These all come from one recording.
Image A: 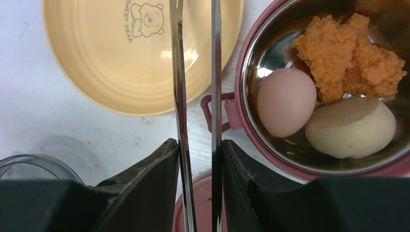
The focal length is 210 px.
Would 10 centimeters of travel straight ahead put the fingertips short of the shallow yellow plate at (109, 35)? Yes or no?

yes

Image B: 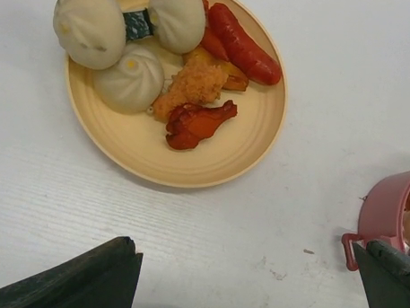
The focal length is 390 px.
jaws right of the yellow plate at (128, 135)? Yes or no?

yes

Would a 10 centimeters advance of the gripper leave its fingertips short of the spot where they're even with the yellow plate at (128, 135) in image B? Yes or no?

yes

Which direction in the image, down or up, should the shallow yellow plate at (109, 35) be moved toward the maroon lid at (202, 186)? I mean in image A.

down

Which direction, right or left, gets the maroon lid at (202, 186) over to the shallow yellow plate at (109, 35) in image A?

left

